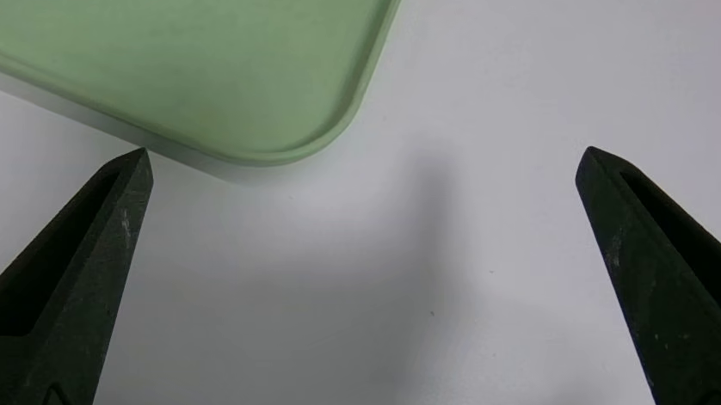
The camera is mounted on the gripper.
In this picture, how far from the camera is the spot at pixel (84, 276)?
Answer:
0.081 meters
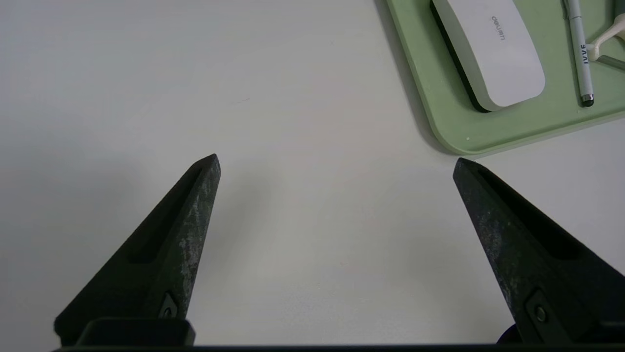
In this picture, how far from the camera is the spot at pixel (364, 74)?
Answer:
0.276 meters
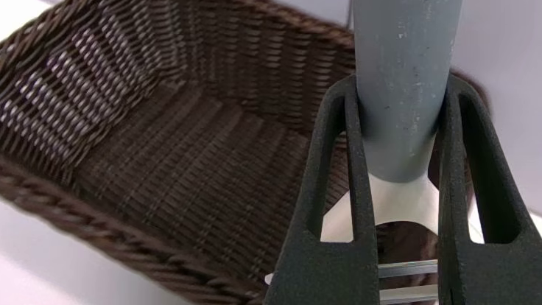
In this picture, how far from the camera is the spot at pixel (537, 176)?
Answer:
0.327 meters
